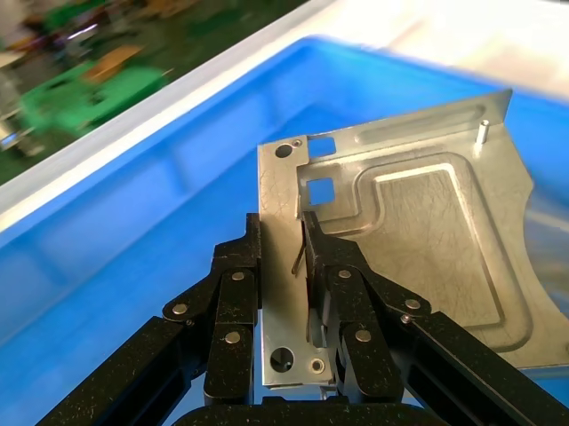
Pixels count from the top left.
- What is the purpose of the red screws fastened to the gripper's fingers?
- The screws or pins on the gripper's fingers are silvery rather than red.
- The blue bin at (x=100, y=232) — depth?
- 28.4 cm.
- how far away is point (x=509, y=33) from the camera in this shot
- 55.3 cm.
- Of point (x=11, y=100) and point (x=3, y=212), which one is farther from the camera?
- Point (x=11, y=100).
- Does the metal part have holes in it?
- Yes, the metal part has several holes, both round and rectangular.
- Let me know the depth of point (x=419, y=43).
- 59.7 cm.
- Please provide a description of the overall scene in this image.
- A black gripper with two jointed fingers is holding a bent sheet-metal part by its narrow flange. A blue plastic container lies beneath the part, resting on a pale surface. Blurred green objects are visible in the background at the upper left.
